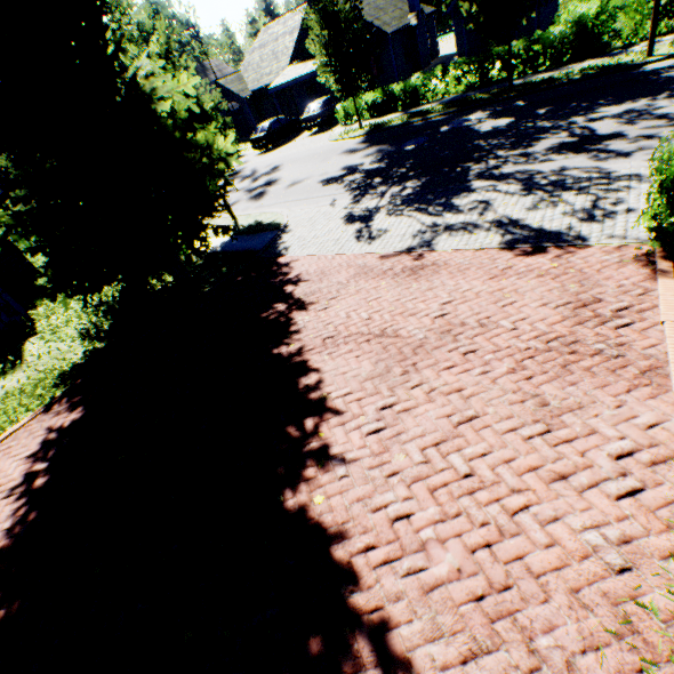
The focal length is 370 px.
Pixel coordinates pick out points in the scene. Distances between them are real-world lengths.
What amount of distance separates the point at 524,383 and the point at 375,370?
2034 mm

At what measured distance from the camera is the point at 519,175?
32.7 ft

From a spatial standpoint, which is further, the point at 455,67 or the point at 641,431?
the point at 455,67

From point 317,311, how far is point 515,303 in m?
3.77

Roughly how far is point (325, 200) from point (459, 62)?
12.2 m

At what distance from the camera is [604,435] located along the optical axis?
368 centimetres

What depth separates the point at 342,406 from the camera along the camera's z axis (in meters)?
5.11

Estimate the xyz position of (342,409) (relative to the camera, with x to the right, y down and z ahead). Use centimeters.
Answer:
(8, 101, 506)

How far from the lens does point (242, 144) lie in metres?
35.1

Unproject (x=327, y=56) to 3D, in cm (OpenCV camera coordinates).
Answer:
(-48, -1464, 1920)

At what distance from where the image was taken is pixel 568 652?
2.47 metres

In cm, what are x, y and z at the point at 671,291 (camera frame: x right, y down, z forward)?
(467, -63, 508)

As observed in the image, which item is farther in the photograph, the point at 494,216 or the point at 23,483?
the point at 494,216

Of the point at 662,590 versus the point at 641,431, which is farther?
the point at 641,431

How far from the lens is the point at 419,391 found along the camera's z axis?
4.93 m

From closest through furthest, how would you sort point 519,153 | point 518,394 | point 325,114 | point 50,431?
1. point 518,394
2. point 50,431
3. point 519,153
4. point 325,114

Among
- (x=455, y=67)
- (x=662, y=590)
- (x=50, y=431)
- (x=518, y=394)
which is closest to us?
(x=662, y=590)

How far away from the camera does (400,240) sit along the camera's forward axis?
9466 millimetres

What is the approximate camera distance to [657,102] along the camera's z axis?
10532 millimetres

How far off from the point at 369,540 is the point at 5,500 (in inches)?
224

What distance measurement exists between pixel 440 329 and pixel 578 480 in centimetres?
301

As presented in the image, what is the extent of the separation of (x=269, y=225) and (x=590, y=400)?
12.1 meters

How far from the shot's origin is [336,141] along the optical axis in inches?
851
